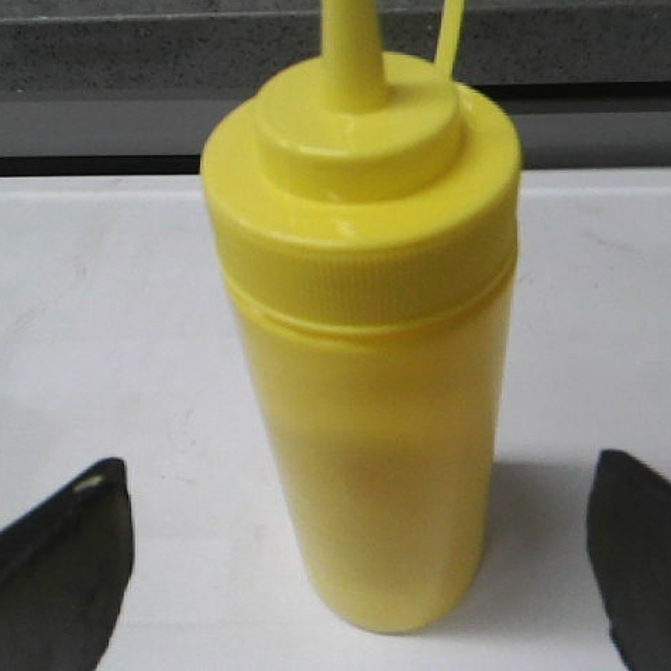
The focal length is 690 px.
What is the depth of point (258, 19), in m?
0.334
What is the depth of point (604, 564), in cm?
10.9
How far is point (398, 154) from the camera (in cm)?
11.1
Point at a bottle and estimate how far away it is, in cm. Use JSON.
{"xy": [360, 183], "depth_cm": 11.3}
